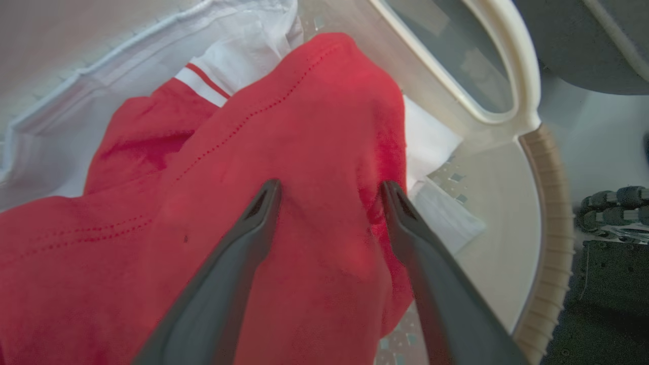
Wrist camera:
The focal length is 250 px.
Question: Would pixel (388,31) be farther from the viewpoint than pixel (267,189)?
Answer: Yes

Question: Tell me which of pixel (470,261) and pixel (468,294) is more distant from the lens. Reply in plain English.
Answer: pixel (470,261)

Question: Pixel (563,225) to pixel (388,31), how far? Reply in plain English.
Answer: Estimated: 12.1 cm.

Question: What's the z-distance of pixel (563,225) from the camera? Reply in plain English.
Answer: The camera is 10.5 cm from pixel (563,225).

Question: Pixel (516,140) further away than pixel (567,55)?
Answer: No

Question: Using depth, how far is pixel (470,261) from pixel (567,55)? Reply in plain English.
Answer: My estimate is 28.5 cm.

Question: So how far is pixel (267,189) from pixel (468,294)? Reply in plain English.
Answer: It's about 7.2 cm.

